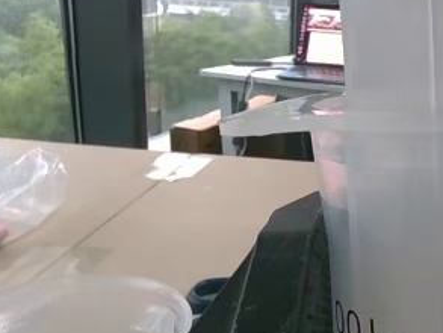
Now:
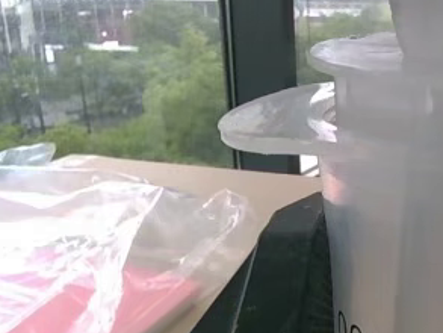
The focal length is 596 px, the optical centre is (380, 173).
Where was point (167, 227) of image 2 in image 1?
out of view
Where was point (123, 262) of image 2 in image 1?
out of view
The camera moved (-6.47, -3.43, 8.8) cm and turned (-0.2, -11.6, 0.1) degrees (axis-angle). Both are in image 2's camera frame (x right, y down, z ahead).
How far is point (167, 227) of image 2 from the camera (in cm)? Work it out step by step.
In image 1: out of view, so can't triangulate
Depth ≈ 42.1 cm
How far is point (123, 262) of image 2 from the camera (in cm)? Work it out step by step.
In image 1: out of view, so can't triangulate
Depth ≈ 37.8 cm
